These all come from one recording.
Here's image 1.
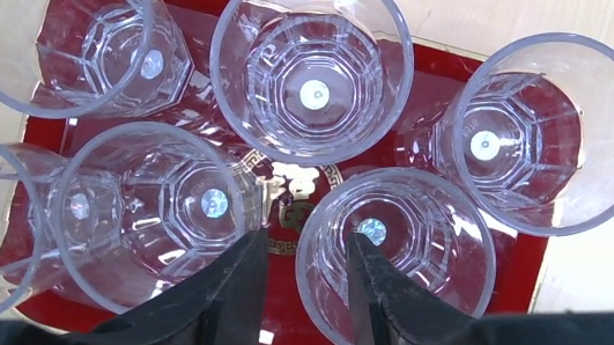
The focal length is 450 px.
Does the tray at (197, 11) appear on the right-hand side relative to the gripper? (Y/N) N
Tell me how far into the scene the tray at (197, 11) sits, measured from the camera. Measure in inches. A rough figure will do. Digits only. 8
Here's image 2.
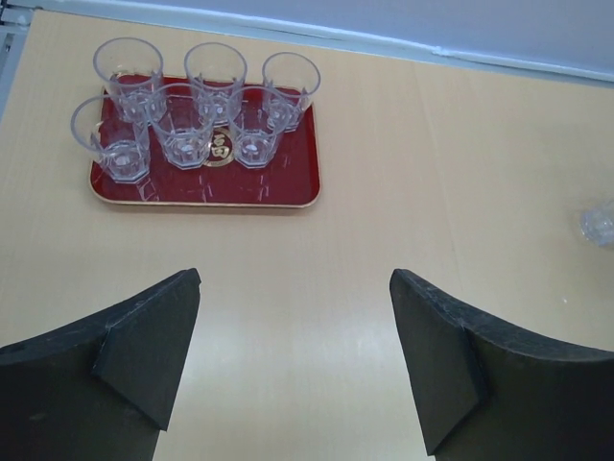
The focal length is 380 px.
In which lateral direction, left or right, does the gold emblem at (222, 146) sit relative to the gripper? left
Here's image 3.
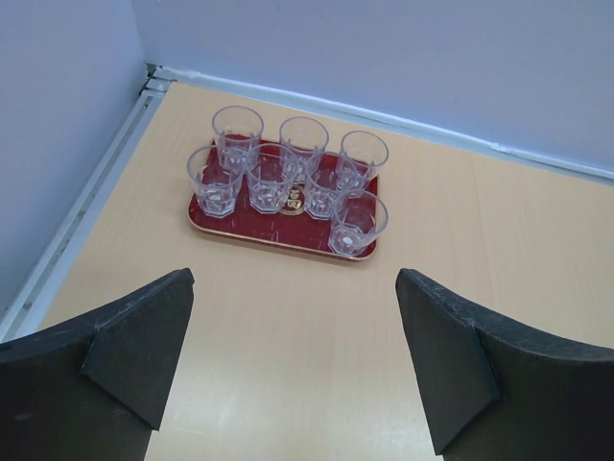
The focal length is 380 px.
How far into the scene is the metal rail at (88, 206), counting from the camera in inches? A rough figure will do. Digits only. 18
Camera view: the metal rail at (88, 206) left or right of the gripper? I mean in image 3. left
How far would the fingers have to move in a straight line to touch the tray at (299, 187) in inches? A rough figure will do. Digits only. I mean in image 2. 11
